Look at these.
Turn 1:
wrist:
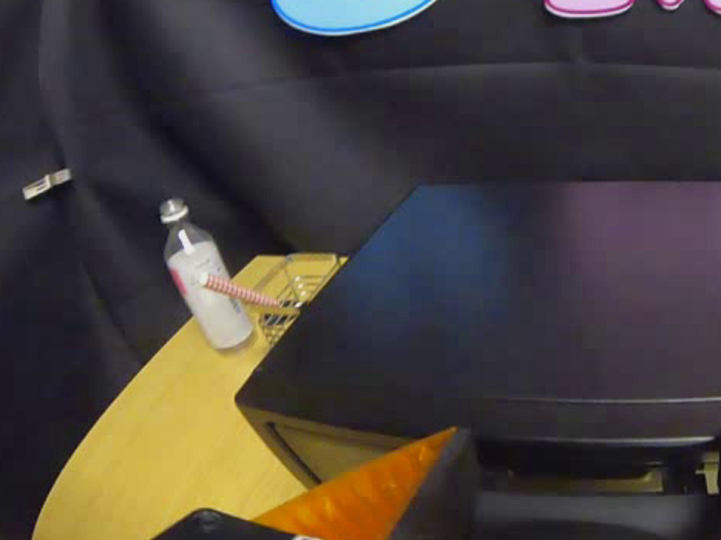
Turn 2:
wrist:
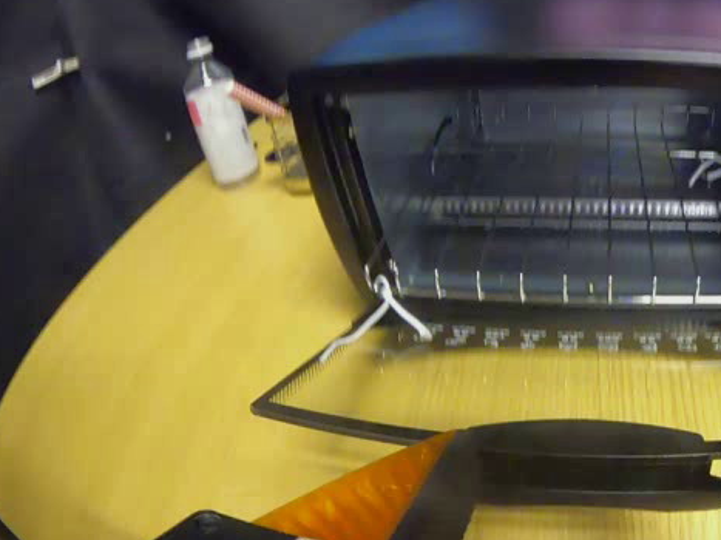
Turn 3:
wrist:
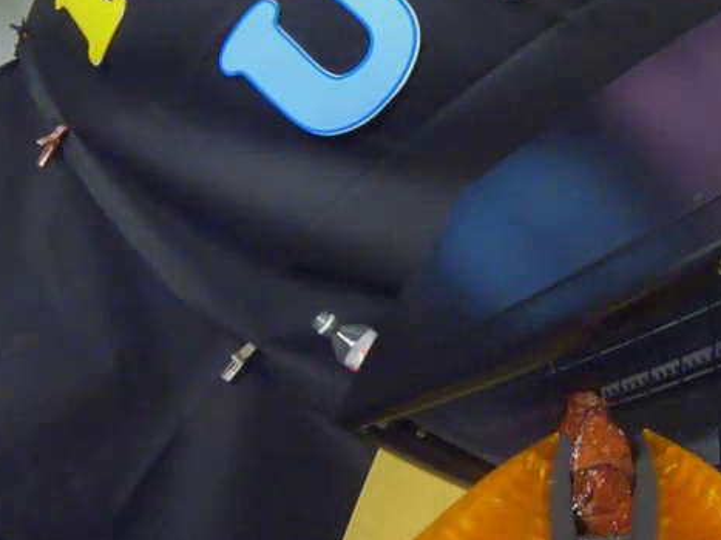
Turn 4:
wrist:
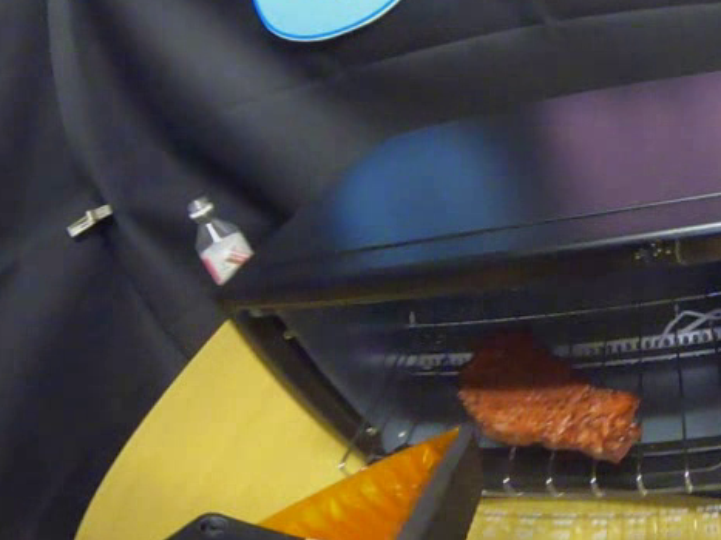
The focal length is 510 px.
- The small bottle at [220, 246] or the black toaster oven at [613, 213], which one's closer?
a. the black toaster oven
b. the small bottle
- a
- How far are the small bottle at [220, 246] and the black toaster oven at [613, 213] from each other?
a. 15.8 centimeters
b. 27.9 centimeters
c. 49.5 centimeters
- c
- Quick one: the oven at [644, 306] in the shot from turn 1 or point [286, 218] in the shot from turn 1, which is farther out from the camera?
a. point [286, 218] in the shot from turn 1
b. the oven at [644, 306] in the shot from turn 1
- a
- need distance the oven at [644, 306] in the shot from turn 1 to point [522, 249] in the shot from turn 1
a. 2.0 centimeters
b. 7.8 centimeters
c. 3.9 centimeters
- b
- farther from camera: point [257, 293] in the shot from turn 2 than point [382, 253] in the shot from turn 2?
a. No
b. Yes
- b
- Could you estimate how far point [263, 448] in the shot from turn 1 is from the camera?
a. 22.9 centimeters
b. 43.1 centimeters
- b
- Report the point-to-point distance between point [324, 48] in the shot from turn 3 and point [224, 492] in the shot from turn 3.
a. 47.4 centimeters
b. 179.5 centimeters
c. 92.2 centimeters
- c
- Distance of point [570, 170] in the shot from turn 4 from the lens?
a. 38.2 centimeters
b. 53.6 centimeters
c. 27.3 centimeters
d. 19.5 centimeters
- d
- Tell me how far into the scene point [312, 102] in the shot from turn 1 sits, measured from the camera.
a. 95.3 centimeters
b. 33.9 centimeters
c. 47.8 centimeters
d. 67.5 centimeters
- d
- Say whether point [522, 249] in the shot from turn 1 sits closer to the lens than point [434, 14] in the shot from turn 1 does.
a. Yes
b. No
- a
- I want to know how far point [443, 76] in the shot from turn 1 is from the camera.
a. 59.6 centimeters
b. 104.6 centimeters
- a
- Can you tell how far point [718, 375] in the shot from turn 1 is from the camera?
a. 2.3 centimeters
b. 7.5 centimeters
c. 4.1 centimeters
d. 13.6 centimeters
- d
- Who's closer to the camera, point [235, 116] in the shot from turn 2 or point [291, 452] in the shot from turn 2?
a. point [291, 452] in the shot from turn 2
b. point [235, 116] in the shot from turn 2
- a
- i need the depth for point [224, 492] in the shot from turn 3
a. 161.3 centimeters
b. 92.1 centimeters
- b
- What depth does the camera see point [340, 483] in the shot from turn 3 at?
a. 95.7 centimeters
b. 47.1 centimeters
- a
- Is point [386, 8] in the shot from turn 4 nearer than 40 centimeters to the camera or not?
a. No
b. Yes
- a
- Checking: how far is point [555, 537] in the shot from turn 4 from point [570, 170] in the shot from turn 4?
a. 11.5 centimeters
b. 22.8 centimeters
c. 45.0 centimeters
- b
